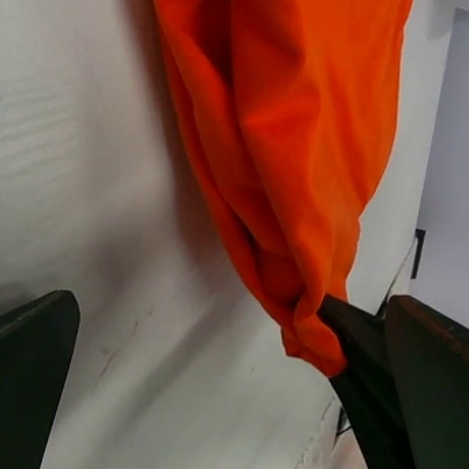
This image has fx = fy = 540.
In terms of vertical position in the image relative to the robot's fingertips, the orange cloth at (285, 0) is further up.
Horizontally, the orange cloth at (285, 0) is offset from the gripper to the right.
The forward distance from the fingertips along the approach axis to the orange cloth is 5.7 cm.
